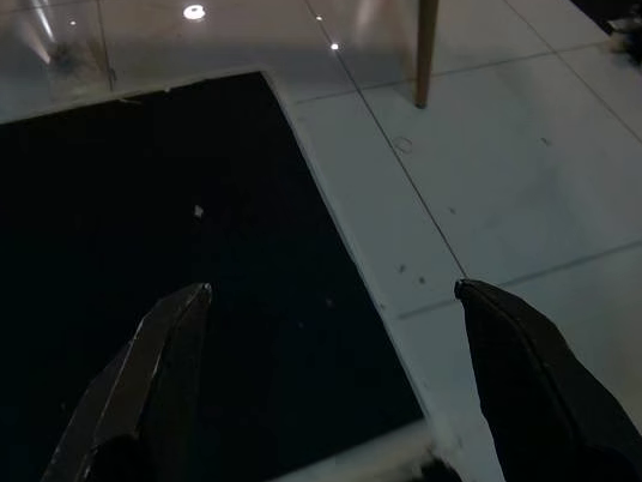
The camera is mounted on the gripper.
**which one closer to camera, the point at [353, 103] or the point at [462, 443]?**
point at [462, 443]

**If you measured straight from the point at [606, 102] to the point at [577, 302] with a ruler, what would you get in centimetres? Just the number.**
57.5

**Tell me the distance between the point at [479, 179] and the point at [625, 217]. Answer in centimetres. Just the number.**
29.6

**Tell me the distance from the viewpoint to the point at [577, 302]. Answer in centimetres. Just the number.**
90.6

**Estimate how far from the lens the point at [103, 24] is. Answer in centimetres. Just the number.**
121.5

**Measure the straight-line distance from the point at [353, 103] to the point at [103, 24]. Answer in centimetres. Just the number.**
68.6

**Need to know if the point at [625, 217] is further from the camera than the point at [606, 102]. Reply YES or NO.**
NO.

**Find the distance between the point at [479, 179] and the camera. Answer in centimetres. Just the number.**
104.0

